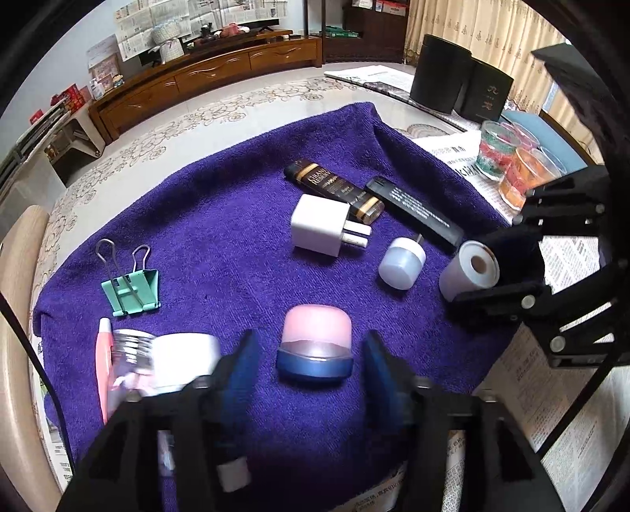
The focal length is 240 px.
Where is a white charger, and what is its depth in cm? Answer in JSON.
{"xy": [320, 223], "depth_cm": 12.7}
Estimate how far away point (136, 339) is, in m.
0.097
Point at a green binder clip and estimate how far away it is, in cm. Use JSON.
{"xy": [132, 292], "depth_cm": 12.3}
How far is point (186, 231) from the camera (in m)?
0.159
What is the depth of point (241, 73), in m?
1.280
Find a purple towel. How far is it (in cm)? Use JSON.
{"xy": [215, 225], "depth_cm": 16.1}
